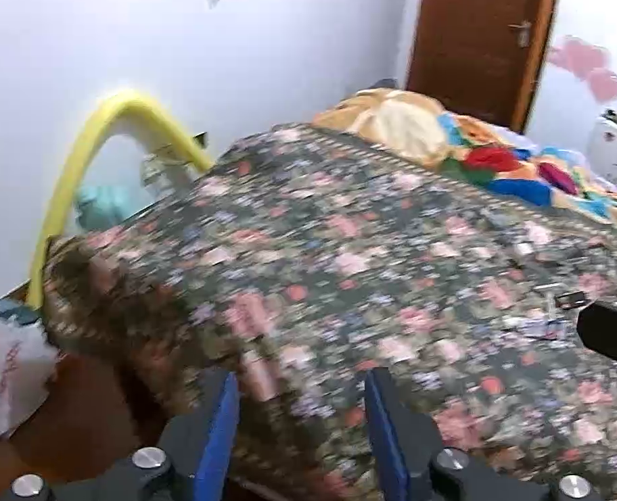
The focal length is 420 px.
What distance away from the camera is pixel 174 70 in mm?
1241

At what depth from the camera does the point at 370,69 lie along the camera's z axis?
255.6 cm

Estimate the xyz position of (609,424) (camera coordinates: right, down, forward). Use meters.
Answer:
(0.382, 0.212, 0.386)

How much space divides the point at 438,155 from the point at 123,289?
69.1cm

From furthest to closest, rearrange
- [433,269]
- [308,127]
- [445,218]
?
[308,127] > [445,218] > [433,269]

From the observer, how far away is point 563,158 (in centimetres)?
109.2

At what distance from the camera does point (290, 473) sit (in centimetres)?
44.2

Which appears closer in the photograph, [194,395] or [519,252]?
[194,395]

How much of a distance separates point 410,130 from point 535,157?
0.51 m

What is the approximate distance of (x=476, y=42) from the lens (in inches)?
99.39

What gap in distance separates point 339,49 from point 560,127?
1309 mm

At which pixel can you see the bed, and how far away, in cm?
[369, 272], 60.0 cm

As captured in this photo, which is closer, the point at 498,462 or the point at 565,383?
the point at 498,462

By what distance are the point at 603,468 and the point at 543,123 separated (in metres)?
2.15

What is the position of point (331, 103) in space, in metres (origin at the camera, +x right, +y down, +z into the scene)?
(0.131, -0.850, 2.289)

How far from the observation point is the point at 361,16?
2.18 metres

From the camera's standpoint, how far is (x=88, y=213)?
0.95 meters

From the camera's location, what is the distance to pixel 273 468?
1.516 feet
